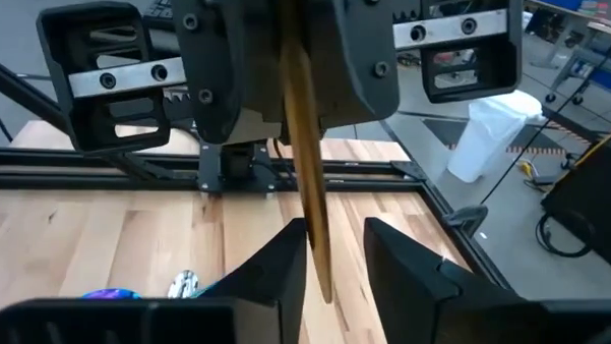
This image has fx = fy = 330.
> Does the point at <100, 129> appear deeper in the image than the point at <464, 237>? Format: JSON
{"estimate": false}
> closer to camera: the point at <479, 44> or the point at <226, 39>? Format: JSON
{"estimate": "point at <226, 39>"}
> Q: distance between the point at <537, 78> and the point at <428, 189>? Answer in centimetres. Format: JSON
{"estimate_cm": 486.7}
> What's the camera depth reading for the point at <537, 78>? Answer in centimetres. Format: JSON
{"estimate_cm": 436.3}
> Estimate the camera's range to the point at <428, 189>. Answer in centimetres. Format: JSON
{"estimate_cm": 64.8}
